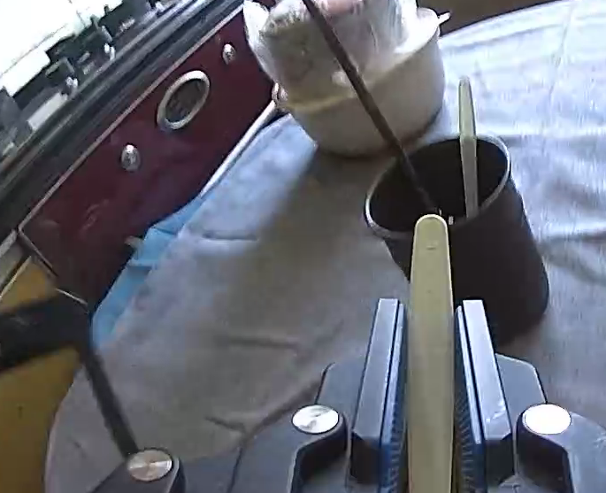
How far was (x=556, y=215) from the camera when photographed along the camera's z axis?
1.143 feet

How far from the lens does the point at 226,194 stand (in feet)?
2.045

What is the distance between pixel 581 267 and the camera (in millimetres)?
307

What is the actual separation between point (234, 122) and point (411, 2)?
1.254 ft

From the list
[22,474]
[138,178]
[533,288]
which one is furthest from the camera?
[138,178]

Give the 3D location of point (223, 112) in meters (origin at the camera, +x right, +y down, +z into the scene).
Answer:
(-0.121, -0.191, 0.779)

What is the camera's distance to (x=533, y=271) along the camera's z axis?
28.4 cm

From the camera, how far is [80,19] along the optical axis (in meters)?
1.179

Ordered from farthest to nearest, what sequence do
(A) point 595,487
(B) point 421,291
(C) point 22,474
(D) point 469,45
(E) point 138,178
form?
(E) point 138,178
(D) point 469,45
(C) point 22,474
(B) point 421,291
(A) point 595,487

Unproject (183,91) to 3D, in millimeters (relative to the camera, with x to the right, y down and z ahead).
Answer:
(-171, -207, 722)

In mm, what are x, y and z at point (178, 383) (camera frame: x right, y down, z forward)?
(-106, 114, 434)

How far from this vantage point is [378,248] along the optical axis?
16.81 inches

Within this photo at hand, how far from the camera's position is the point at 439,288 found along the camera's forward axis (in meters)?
0.125

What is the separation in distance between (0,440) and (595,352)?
1.840 ft

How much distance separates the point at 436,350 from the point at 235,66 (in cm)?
75.7

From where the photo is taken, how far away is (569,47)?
1.596 ft

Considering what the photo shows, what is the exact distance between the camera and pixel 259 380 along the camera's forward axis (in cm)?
39.1

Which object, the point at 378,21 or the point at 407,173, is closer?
the point at 407,173

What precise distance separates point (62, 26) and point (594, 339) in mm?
1284

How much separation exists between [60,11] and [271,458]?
1.344 m

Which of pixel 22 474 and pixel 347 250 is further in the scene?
pixel 22 474

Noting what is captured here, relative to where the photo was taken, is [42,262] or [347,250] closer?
[347,250]
